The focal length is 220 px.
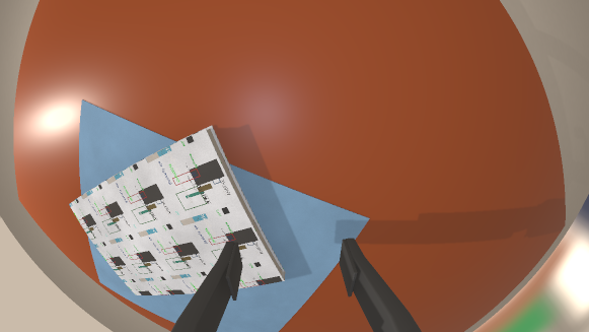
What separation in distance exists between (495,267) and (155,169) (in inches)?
17.62

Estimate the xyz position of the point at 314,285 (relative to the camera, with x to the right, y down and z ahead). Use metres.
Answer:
(0.021, 0.123, 0.208)

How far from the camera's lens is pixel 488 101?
0.140 meters

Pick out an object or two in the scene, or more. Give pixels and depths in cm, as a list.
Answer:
- book (175, 220): 16.4 cm

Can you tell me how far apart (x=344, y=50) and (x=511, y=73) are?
17.3cm

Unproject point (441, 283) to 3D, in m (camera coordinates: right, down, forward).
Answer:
(0.192, 0.152, 0.220)

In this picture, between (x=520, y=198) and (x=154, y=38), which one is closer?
(x=154, y=38)

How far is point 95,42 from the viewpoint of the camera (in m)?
0.120

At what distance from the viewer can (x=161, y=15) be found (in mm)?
119

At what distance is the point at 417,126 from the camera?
150 millimetres

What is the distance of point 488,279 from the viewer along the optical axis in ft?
0.756

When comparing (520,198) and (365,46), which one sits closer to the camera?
(365,46)

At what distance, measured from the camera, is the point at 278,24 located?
126 millimetres

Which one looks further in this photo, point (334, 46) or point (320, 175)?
point (320, 175)

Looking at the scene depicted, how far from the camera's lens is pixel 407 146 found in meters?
0.156

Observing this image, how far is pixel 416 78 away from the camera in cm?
13.8

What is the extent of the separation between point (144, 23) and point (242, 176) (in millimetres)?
146

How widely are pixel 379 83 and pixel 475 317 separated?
1.674 ft
